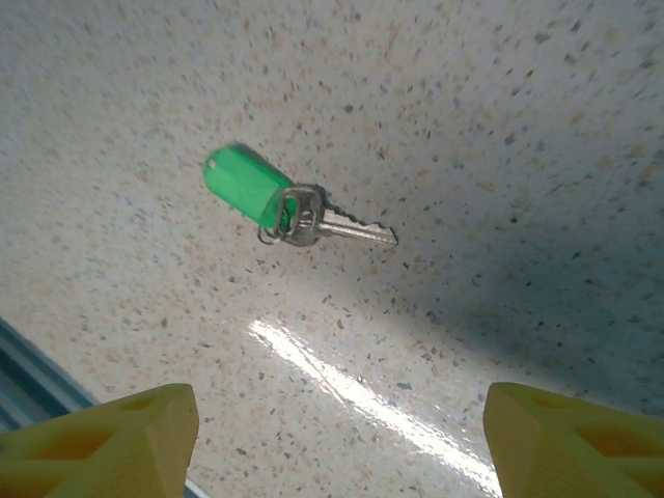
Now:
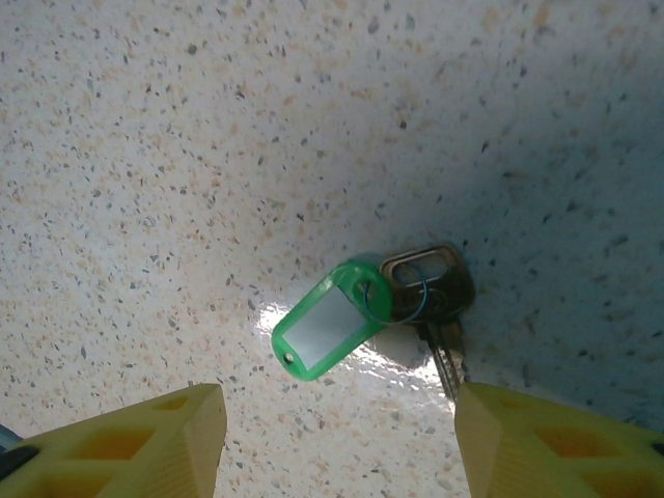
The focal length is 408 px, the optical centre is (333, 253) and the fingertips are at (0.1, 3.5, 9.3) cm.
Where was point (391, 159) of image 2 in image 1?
[498, 242]
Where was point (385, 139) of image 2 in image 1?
[496, 226]
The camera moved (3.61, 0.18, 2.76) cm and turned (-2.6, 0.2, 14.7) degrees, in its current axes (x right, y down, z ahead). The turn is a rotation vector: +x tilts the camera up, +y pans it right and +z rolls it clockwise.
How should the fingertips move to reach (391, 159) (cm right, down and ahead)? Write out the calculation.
Same point in image 1: (498, 242)
Lens distortion: small
Corrected for the turn = (498, 242) rotated by (2.6, -0.2, -14.7) degrees = (487, 182)
Parallax in x = 487 - 391 = 96 px
Pixels from centre = 487 - 333 = 154 px
Depth = (focal length * move right - pixels from centre * move ahead) / parallax = (408 * 3.61 - 154 * 2.76) / 96 = (1472.88 - 425.04) / 96 = 1047.84 / 96 = 10.9 cm
Right of the camera = (x - centre x) * depth / focal length = (391 - 333) * 10.9 / 408 = 1.5 cm
Down from the camera = (y - centre y) * depth / focal length = (159 - 253) * 10.9 / 408 = -2.5 cm
From the fingertips = (right, down, depth) - fingertips = (1.5, -2.5, 10.9) - (0.1, 3.5, 9.3) = (1.4, -6.0, 1.6) cm
Would closing now pinch that exact spot? no
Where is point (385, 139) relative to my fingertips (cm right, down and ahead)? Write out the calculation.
Same point in image 1: (496, 226)
Lens distortion: small
Corrected for the turn = (496, 226) rotated by (2.6, -0.2, -14.7) degrees = (481, 167)
Parallax in x = 481 - 385 = 96 px
Pixels from centre = 481 - 333 = 148 px
Depth = (focal length * move right - pixels from centre * move ahead) / parallax = (408 * 3.61 - 148 * 2.76) / 96 = (1472.88 - 408.48) / 96 = 1064.4 / 96 = 11.1 cm
Right of the camera = (x - centre x) * depth / focal length = (385 - 333) * 11.1 / 408 = 1.4 cm
Down from the camera = (y - centre y) * depth / focal length = (139 - 253) * 11.1 / 408 = -3.1 cm
From the fingertips = (right, down, depth) - fingertips = (1.4, -3.1, 11.1) - (0.1, 3.5, 9.3) = (1.3, -6.6, 1.8) cm
Would closing now pinch that exact spot? no
